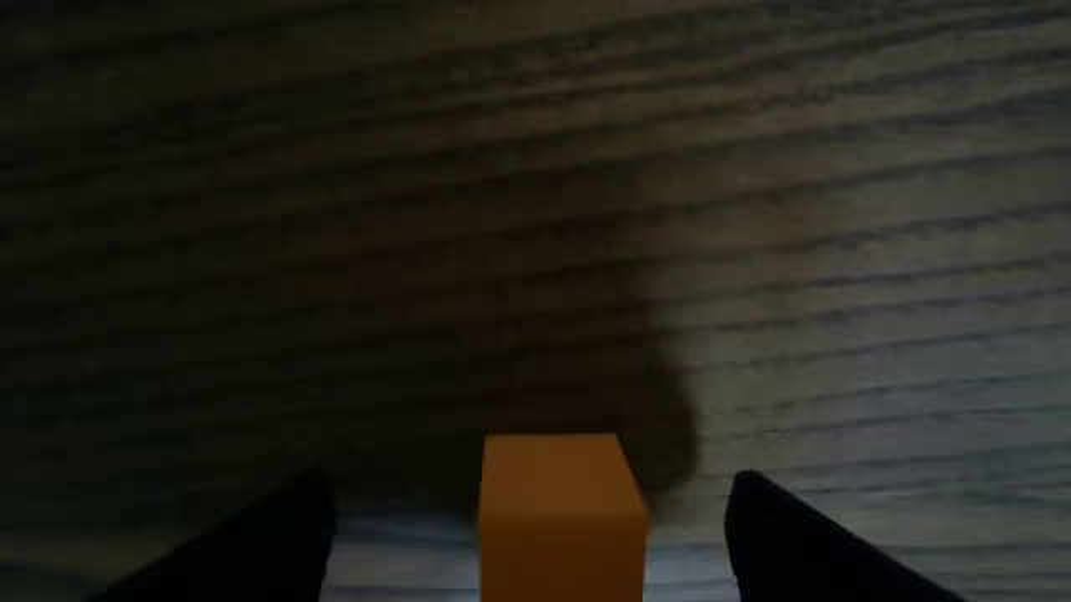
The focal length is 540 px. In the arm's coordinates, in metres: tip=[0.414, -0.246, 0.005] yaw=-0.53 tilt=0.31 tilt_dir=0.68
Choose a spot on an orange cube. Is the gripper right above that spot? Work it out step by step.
Orange cube: at (563, 512)
Spot straight below the gripper: (524, 502)
Error right in the picture: about 0.005 m
Error up in the picture: about 0.005 m
Picture right, in the arm's axes = (cos(yaw), sin(yaw)) = (cos(-0.53), sin(-0.53)) = (0.863, -0.506)
Picture up, in the arm's axes = (-sin(yaw), cos(yaw)) = (0.506, 0.863)
Move = error right * picture right + error up * picture up = 0.005 * (0.863, -0.506) + 0.005 * (0.506, 0.863) = (0.007, 0.002) m
Goal = tip + move = (0.414, -0.246) + (0.007, 0.002) = (0.421, -0.244) m
Length of the move = sqrt(0.007^2 + 0.002^2) = 0.007 m
Lined up (within 0.02 m)? 0.007 < 0.02, so yes
